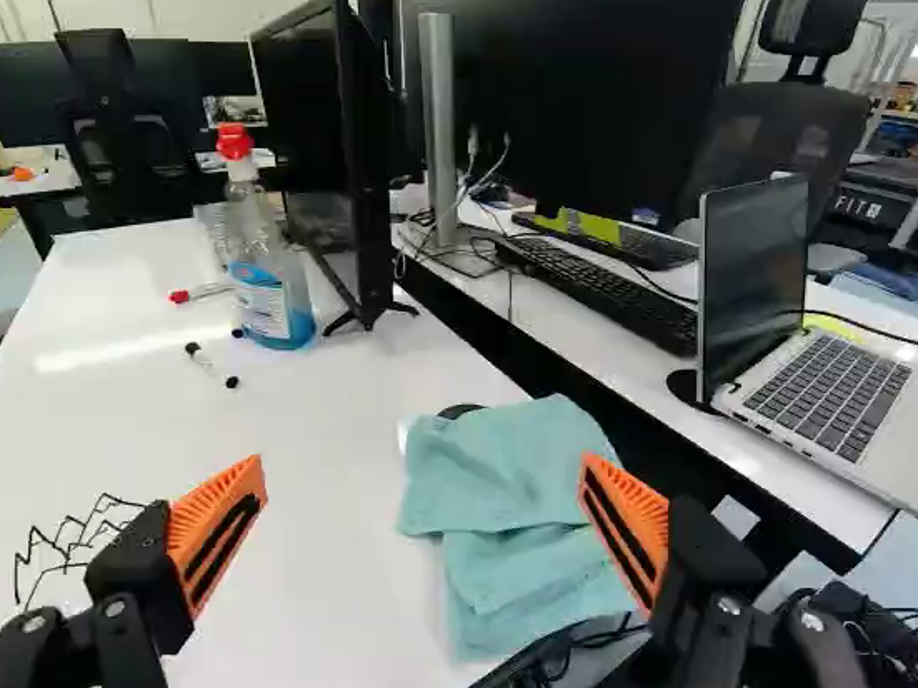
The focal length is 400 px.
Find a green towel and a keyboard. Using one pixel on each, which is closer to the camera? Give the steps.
Green towel: pixel (492, 470), depth ≈ 34.4 cm
Keyboard: pixel (832, 395), depth ≈ 44.3 cm
Comparison: 34.4 < 44.3
Answer: green towel
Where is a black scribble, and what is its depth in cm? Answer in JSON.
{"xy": [22, 560], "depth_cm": 31.0}
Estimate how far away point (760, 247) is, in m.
0.463
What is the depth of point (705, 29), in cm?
41.9
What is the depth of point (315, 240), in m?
0.663
